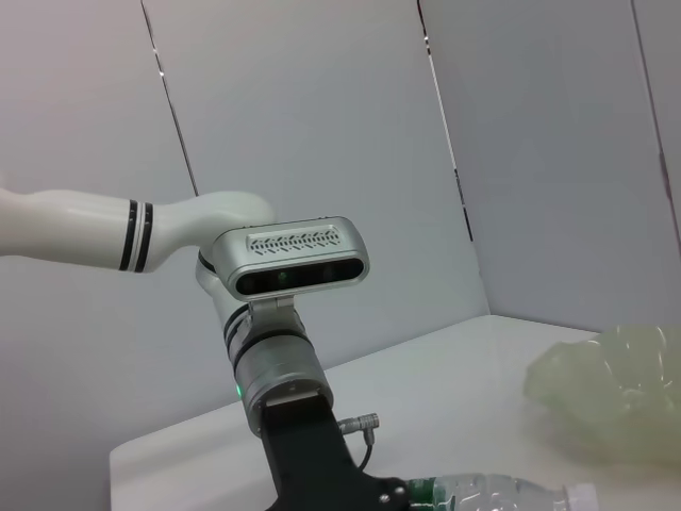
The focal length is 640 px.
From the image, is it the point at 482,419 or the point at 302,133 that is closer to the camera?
the point at 482,419

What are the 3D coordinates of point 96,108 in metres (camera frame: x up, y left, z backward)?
(0.195, 0.329, -0.852)

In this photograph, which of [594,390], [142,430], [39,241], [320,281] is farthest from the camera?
[142,430]

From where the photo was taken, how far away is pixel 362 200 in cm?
97.9

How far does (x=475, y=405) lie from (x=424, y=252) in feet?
1.214

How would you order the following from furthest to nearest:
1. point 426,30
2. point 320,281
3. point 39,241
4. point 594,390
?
point 426,30
point 594,390
point 39,241
point 320,281

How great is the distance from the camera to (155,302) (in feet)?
2.892

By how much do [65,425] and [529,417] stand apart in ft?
1.935

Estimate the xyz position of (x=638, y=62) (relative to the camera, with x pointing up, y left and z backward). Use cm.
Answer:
(19.5, -29.1, -65.1)

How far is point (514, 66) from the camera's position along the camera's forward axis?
827mm

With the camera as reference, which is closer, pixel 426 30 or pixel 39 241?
pixel 39 241

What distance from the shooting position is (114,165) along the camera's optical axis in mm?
861

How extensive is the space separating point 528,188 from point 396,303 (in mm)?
269

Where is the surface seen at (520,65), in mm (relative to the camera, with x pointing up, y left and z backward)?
(241, -218, -816)

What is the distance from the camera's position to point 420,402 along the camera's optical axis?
0.727 meters

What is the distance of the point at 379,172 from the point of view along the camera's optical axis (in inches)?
38.83

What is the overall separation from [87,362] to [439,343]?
0.486m

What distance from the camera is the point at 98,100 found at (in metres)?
0.852

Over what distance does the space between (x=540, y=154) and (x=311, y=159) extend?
32.4cm

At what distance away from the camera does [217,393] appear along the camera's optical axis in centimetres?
91.0

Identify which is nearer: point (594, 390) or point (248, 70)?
point (594, 390)

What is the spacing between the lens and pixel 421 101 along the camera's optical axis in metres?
1.004

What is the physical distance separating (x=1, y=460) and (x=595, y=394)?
2.348 feet
